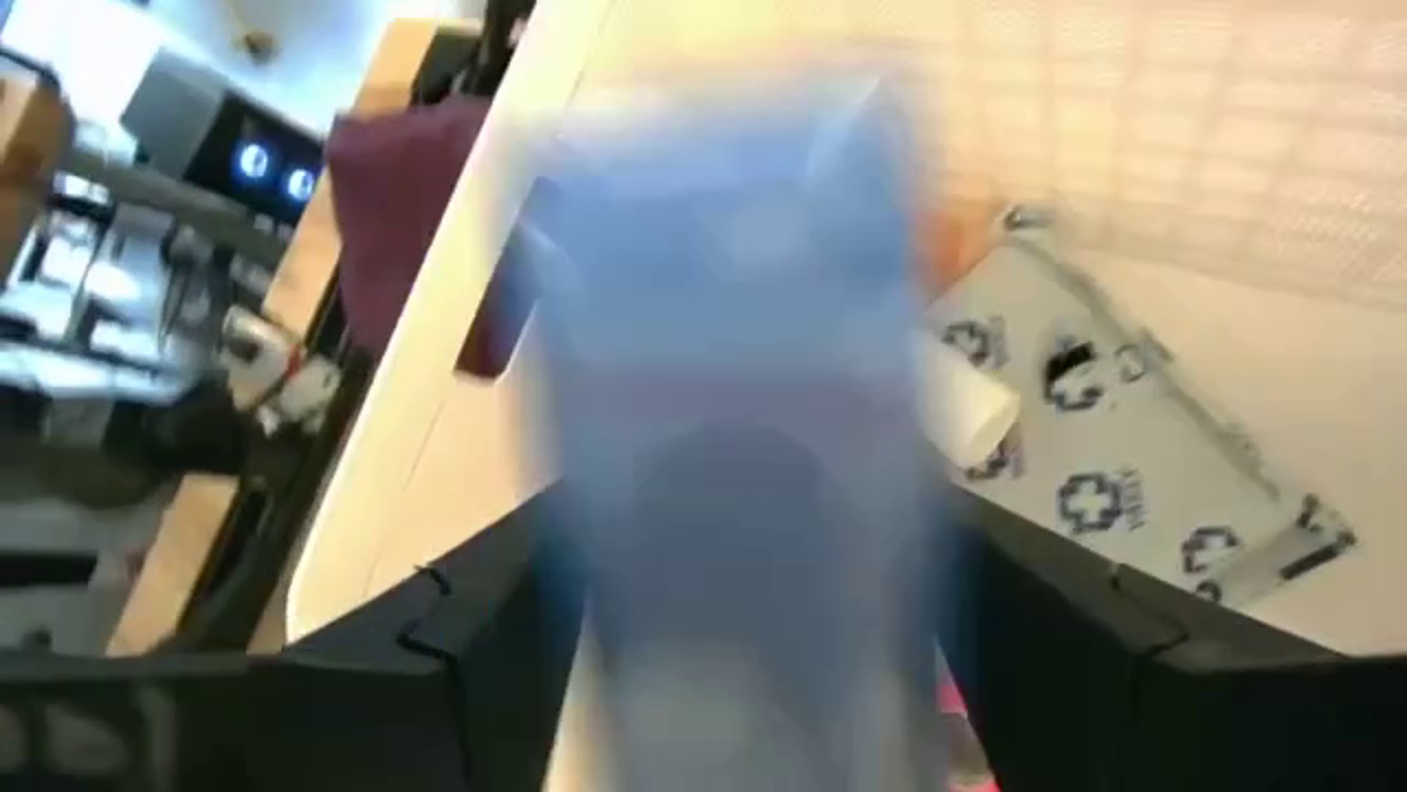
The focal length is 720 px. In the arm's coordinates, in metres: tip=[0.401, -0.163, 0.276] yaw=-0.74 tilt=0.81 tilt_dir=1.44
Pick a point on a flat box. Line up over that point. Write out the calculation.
Flat box: pixel (737, 331)
Spot straight below the gripper: (769, 519)
Gap right in the image: about 0.011 m, ignoring height (the point only appears left of the landing spot because of the viewpoint)
Gap up in the image: about 0.018 m
Image right, in the arm's axes = (cos(yaw), sin(yaw)) = (cos(-0.74), sin(-0.74)) = (0.738, -0.674)
Image up, in the arm's axes = (-sin(yaw), cos(yaw)) = (0.674, 0.738)
Move = gap right * image right + gap up * image up = 0.011 * (0.738, -0.674) + 0.018 * (0.674, 0.738) = (0.020, 0.006) m
Goal = tip + move = (0.401, -0.163) + (0.020, 0.006) = (0.421, -0.157) m
Length of the move = sqrt(0.020^2 + 0.006^2) = 0.021 m
Already lined up (within 0.02 m)? 0.021 >= 0.02, so no
